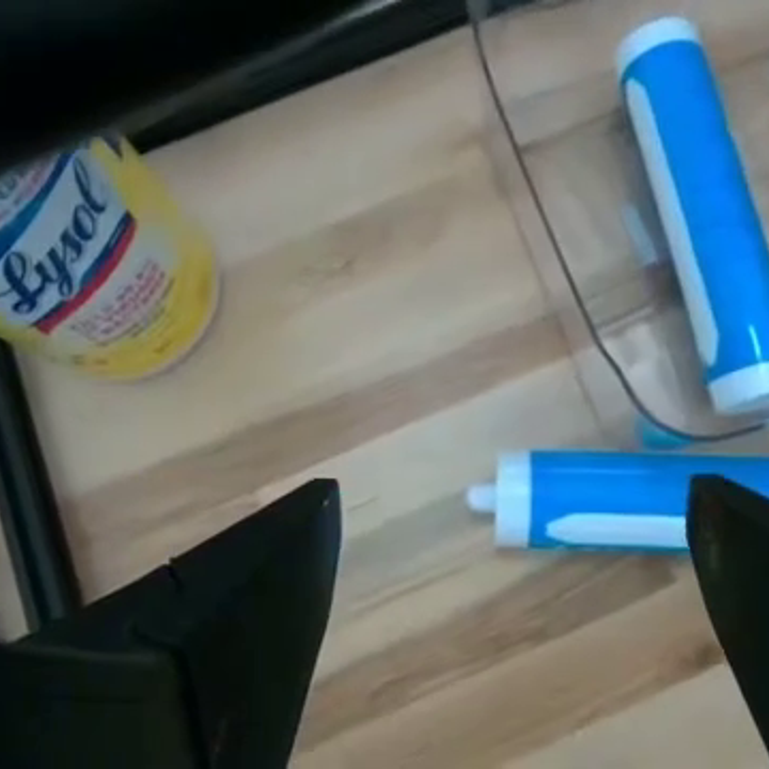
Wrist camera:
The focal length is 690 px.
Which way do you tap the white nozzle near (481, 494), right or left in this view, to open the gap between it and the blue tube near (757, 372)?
left
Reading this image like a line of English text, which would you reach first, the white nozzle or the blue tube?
the white nozzle
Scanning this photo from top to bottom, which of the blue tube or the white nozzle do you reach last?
the white nozzle
